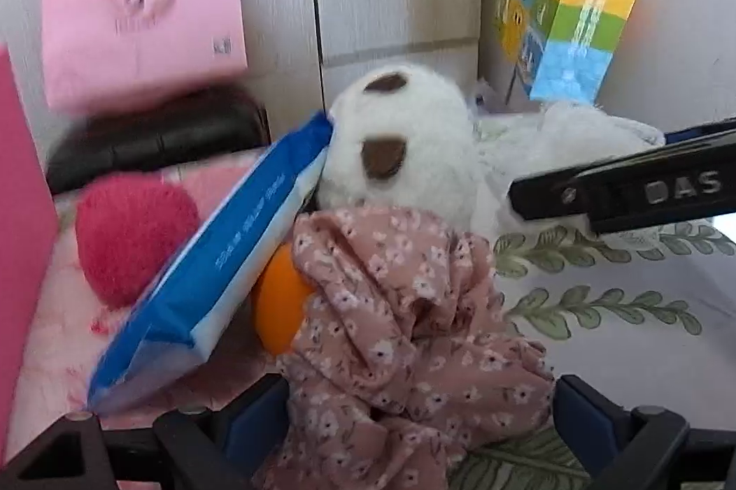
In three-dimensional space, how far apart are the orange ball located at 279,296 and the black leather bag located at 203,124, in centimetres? 61.5 centimetres
